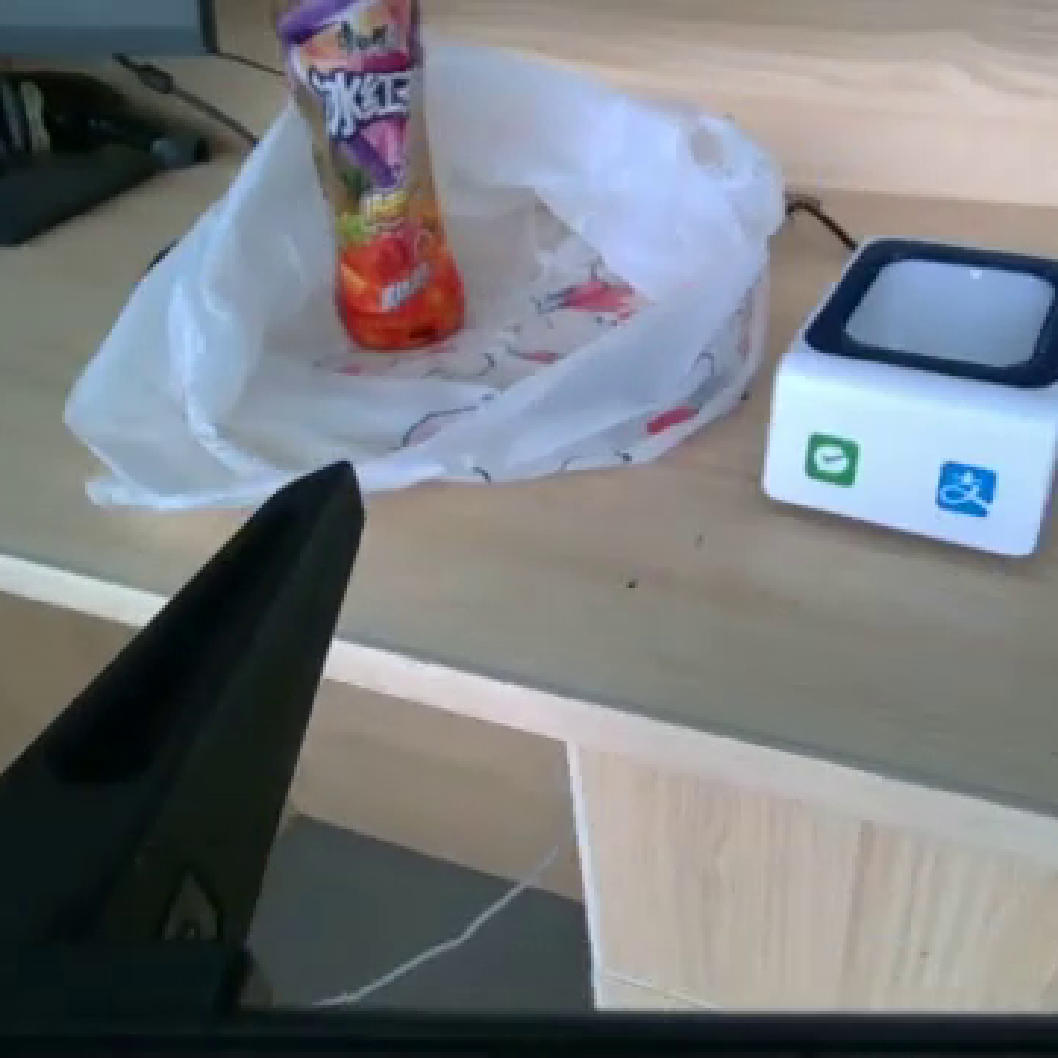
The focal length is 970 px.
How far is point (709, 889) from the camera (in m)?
0.323
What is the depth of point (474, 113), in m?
0.540
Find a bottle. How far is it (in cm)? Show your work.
Position in the image: (418, 307)
Edges: (320, 178), (430, 160)
Size in pixels = √((430 - 320)² + (178 - 160)²) = 111 px
True size ≈ 5.1 cm
Depth = focal length × true size / size in pixels = 970 × 5.1 / 111 = 44.6 cm
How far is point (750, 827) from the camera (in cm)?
29.6
